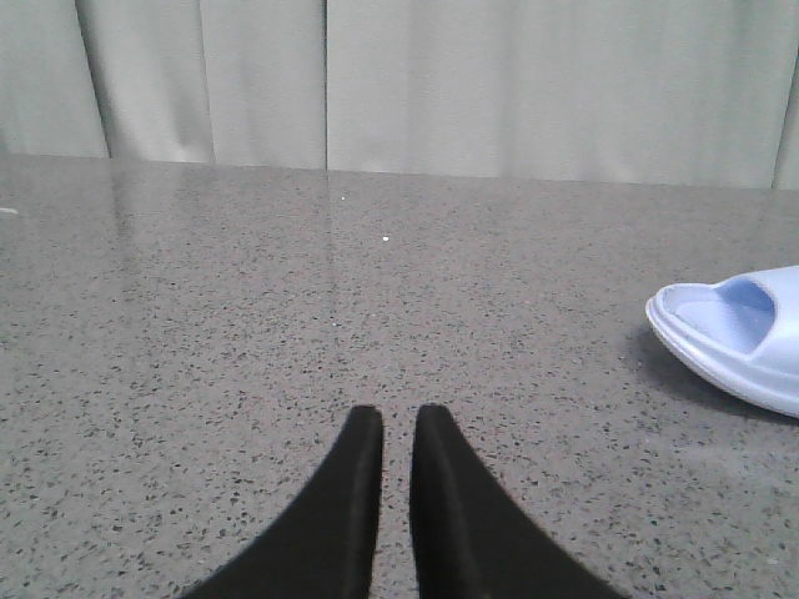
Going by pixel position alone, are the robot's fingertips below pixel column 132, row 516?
No.
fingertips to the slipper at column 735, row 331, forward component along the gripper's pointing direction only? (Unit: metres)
That'd be 0.162 m.
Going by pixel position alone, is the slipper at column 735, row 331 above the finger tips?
Yes.
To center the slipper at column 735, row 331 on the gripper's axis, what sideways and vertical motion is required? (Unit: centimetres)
Move the gripper 15.9 cm to the right and 5.4 cm down.
